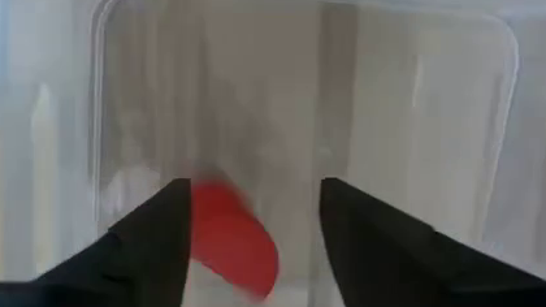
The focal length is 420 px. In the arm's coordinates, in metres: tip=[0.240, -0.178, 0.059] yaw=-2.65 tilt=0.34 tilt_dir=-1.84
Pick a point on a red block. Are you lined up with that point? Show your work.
Red block: pixel (232, 253)
Spot straight below the gripper: (208, 161)
Error right in the image ≈ 0.003 m
Error up in the image ≈ -0.026 m
Image right, in the arm's axes = (cos(yaw), sin(yaw)) = (cos(-2.65), sin(-2.65)) = (-0.882, -0.472)
Image up, in the arm's axes = (-sin(yaw), cos(yaw)) = (0.472, -0.882)
Move = error right × image right + error up × image up = 0.003 × (-0.882, -0.472) + (-0.026) × (0.472, -0.882) = (-0.015, 0.022) m
Goal = tip + move = (0.240, -0.178) + (-0.015, 0.022) = (0.225, -0.156) m
Distance to move = √((-0.015)² + 0.022²) = 0.027 m
Lined up (within 0.02 m)? 0.027 ≥ 0.02, so no
